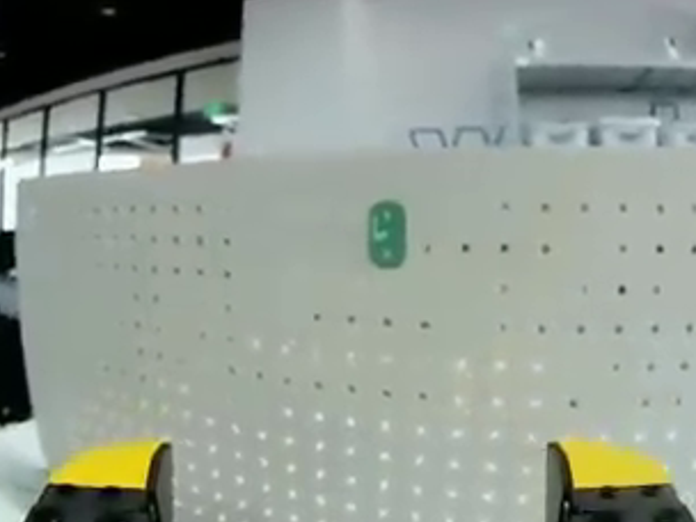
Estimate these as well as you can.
### Say whether the spot at pixel [687, 117] is located less than 3.1 ft from the camera that shot this.
No

### For this image, determine the depth of the spot at pixel [548, 179]. I need it in feet. Number only.
0.9

### What distance separates the spot at pixel [360, 49] from the camera (feet)? Number only.
9.2

### how far away is the spot at pixel [424, 291] from the camera in this shot
I need it in feet. Number only.
1.0

### What's the as-the-crow-flies distance from the spot at pixel [360, 49] to the spot at pixel [424, 291] (feet)? Number only.
9.2

### Checking: how far is the spot at pixel [319, 378] from my camera right now (feet)? Number only.
1.1

### Depth reading at the spot at pixel [266, 95] (feet)? Number only.
9.4

### Find the depth of the spot at pixel [62, 120]. I need it in feet. Number only.
14.1

